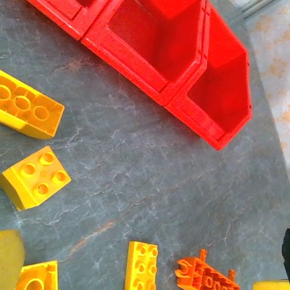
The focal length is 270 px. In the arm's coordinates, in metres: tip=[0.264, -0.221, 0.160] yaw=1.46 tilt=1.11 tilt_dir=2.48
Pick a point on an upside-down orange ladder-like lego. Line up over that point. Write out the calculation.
Upside-down orange ladder-like lego: pixel (205, 279)
Spot straight below the gripper: (5, 252)
Offset right in the picture ≈ 0.217 m
Offset up in the picture ≈ -0.025 m
Picture right, in the arm's axes = (cos(yaw), sin(yaw)) = (cos(1.46), sin(1.46)) = (0.111, 0.994)
Picture up, in the arm's axes = (-sin(yaw), cos(yaw)) = (-0.994, 0.111)
Move = offset right * picture right + offset up * picture up = 0.217 * (0.111, 0.994) + (-0.025) * (-0.994, 0.111) = (0.049, 0.213) m
Goal = tip + move = (0.264, -0.221) + (0.049, 0.213) = (0.313, -0.008) m
Length of the move = sqrt(0.049^2 + 0.213^2) = 0.219 m
Already lined up (within 0.02 m)? 0.219 >= 0.02, so no
